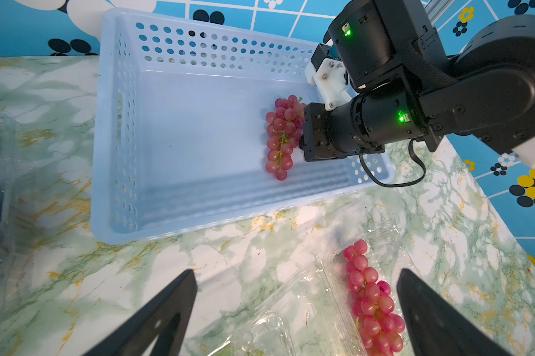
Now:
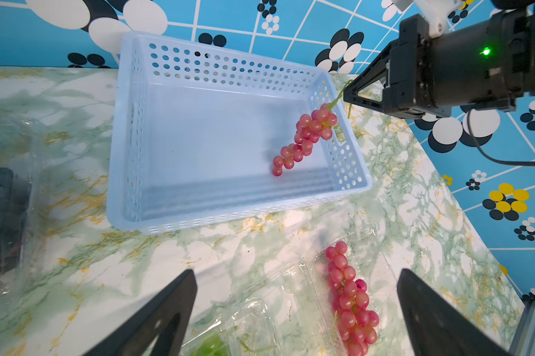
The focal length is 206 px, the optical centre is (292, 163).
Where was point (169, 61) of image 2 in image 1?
[161, 43]
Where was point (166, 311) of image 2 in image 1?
on the gripper
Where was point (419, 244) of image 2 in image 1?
[442, 236]
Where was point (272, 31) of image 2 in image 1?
[275, 4]
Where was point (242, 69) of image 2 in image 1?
[243, 50]
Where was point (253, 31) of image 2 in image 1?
[254, 6]
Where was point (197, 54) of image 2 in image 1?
[191, 33]
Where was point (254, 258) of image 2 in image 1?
[265, 261]
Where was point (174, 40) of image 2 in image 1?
[164, 18]
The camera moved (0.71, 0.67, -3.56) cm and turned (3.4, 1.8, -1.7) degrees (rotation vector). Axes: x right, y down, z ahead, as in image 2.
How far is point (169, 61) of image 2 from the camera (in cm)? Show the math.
In image 1: (161, 43)
Lens distortion: small, but non-square pixels can throw off triangulation
Depth ≈ 32.6 cm
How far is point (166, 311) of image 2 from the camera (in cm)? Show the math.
In image 1: it moves with the camera, so can't triangulate
Depth ≈ 7.9 cm
